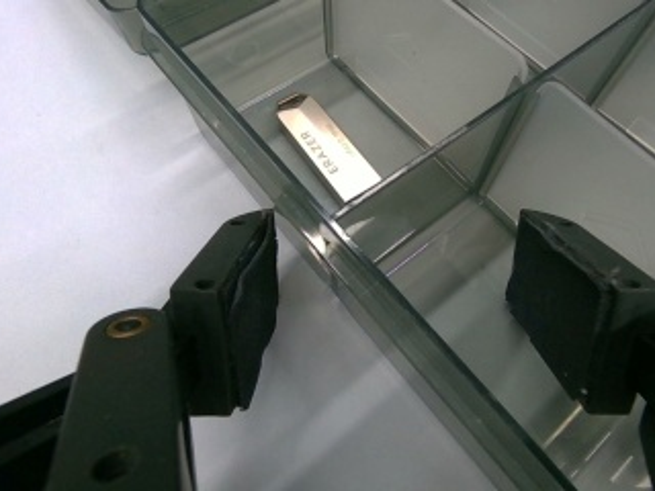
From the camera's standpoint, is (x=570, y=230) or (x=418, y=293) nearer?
(x=570, y=230)

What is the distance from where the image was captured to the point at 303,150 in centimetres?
11.8

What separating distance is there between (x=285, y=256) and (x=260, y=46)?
73 millimetres

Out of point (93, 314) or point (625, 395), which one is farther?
point (93, 314)

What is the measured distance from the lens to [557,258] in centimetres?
7.0

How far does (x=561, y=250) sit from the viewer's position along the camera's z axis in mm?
70

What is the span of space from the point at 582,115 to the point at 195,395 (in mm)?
79

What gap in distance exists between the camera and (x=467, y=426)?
2.37 inches

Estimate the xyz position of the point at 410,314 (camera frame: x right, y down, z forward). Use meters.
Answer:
(0.011, 0.009, 0.060)

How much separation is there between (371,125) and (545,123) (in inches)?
2.17

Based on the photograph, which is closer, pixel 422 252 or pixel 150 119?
pixel 422 252

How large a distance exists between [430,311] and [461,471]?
34mm

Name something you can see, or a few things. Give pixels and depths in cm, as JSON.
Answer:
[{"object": "small metal strip", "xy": [330, 148], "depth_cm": 11.8}]

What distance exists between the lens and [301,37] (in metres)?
0.142

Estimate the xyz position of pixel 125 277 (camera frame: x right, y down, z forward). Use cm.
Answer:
(-4.9, 0.8, 11.2)

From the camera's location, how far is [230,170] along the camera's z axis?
12.4cm

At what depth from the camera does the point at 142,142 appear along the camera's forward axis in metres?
0.129

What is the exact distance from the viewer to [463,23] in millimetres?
85
